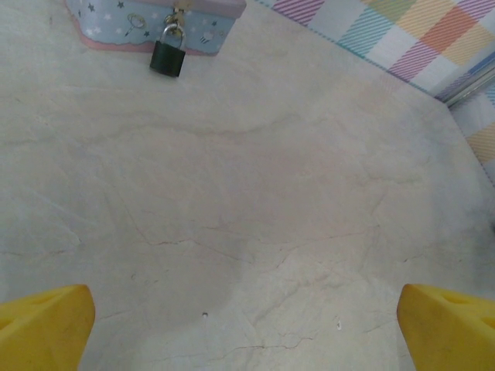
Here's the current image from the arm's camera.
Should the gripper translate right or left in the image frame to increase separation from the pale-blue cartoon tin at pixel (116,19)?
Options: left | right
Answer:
right
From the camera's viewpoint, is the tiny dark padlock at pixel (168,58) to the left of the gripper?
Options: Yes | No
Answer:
Yes
